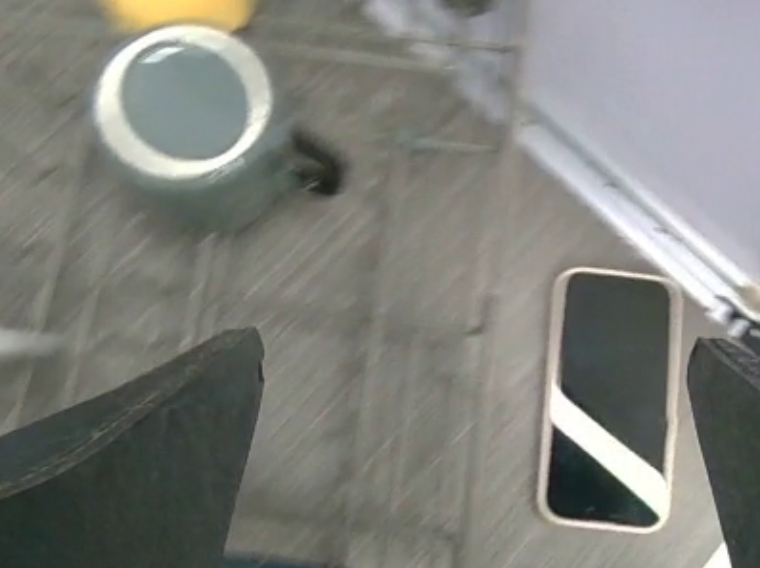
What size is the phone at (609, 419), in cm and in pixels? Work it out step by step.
True span ≈ 15.2 cm
Opposite edges: (602, 529), (620, 271)
Apparent span = sqrt((620 - 602)^2 + (529 - 271)^2) = 259 px
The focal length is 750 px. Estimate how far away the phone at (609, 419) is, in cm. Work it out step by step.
Depth = focal length * true span / apparent span = 750 * 15.2 / 259 = 44.0 cm
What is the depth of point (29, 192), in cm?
45.2
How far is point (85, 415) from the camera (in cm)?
10.0
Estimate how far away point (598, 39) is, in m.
0.443
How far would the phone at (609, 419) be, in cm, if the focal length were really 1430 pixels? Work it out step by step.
Depth = focal length * true span / apparent span = 1430 * 15.2 / 259 = 83.9 cm
